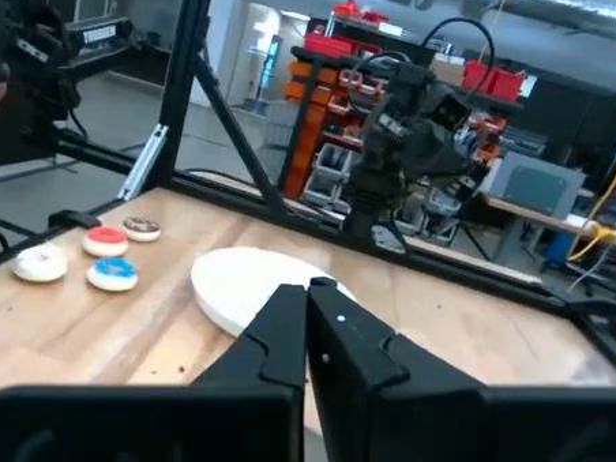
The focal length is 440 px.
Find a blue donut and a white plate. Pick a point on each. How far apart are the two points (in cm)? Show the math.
Blue donut: at (112, 266), depth ≈ 45.3 cm
White plate: at (239, 273), depth ≈ 52.0 cm
Difference in the image plane ≈ 12.8 cm
Depth difference = 52.0 - 45.3 = 6.7 cm
Straight-line distance = √(difference in the image plane² + depth difference²) = √(12.8² + 6.7²) = 14.4 cm
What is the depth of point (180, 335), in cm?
40.0
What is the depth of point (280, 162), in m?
2.632
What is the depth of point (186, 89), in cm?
71.9
